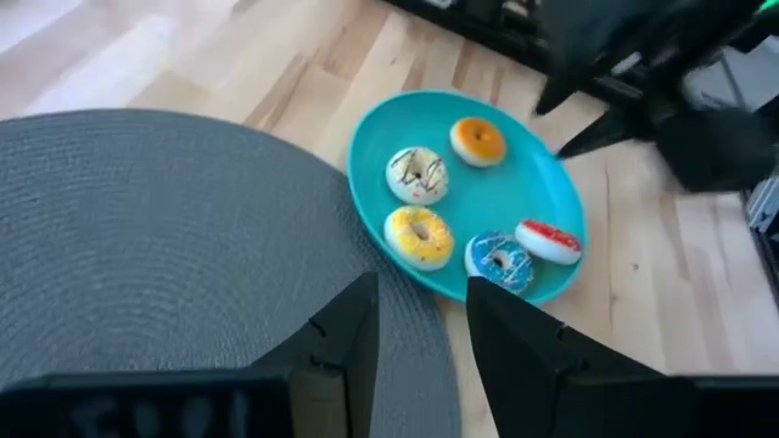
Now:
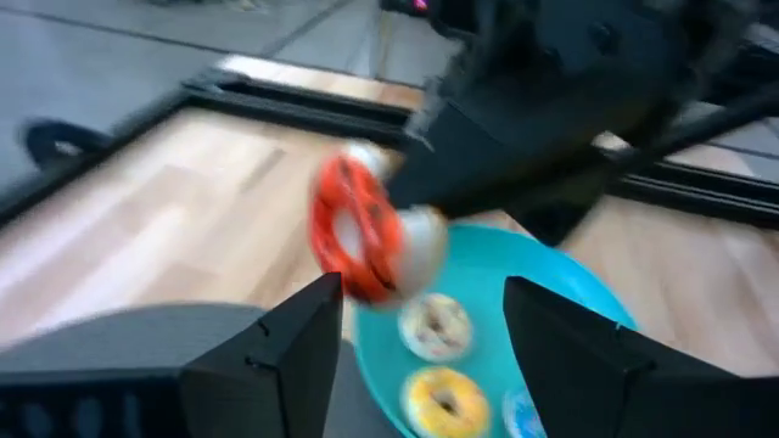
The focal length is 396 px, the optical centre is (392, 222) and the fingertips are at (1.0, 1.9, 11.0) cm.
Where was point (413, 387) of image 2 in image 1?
[396, 216]
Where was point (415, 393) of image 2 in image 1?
[397, 220]
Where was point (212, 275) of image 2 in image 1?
[208, 91]
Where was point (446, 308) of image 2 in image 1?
[428, 160]
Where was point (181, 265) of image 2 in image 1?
[174, 75]
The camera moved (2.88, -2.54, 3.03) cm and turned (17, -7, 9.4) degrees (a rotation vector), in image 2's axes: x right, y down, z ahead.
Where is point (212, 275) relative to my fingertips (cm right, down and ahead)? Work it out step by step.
In image 1: (208, 91)
Lens distortion: small
Without the rotation = (208, 91) rotated by (-17, 7, -9.4) degrees = (262, 241)
Disparity in x = 262 - 212 = 50 px
Pixels from centre = 262 - 392 = -130 px
Depth = (focal length · move right - pixels from centre · move ahead) / disparity = (396 · 2.88 - (-130) · 3.03) / 50 = (1140.48 - (-393.9)) / 50 = 1534.38 / 50 = 30.7 cm
Right of the camera ≈ -14.1 cm
Down from the camera ≈ 4.1 cm
From the fingertips = (right, down, depth) - fingertips = (-14.1, 4.1, 30.7) - (1.0, 1.9, 11.0) = (-15.1, 2.2, 19.7) cm
Would the fingertips close on that exact spot? no
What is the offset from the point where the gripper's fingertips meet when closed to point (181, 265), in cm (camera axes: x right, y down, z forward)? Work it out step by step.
In image 1: (174, 75)
Lens distortion: small
Without the rotation = (174, 75) rotated by (-17, 7, -9.4) degrees = (232, 232)
Disparity in x = 232 - 181 = 51 px
Pixels from centre = 232 - 392 = -160 px
Depth = (focal length · move right - pixels from centre · move ahead) / disparity = (396 · 2.88 - (-160) · 3.03) / 51 = (1140.48 - (-484.8)) / 51 = 1625.28 / 51 = 31.9 cm
Right of the camera ≈ -17.2 cm
Down from the camera ≈ 3.5 cm
From the fingertips = (right, down, depth) - fingertips = (-17.2, 3.5, 31.9) - (1.0, 1.9, 11.0) = (-18.2, 1.6, 20.9) cm
Would the fingertips close on that exact spot? no
